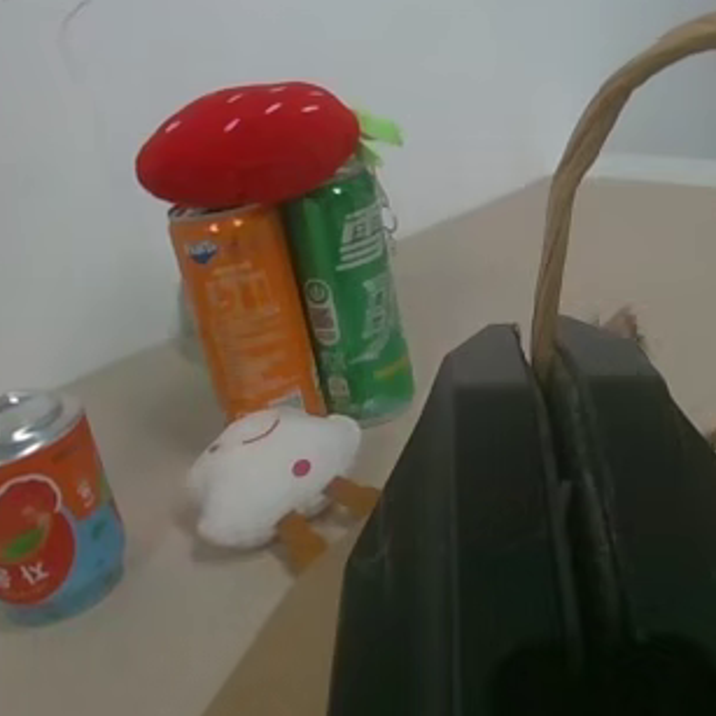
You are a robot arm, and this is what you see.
Measure the green can at 339,236 for me, longest side. Use mm. Digits only. -> 136
Measure the red plush cap for me, longest side. Use mm. Digits only. -> 109
How far should the jaws open to grab the red plush cap? Use mm. Digits only. -> 60
The green can at 339,236 — how wide is it in reality? Use mm. Digits only. -> 51
Between the green can at 339,236 and the smaller can at 17,469, which is further from where the shot was taken? -> green can
Guess how far the red plush cap is from the lens. Use mm. Digits only. -> 458
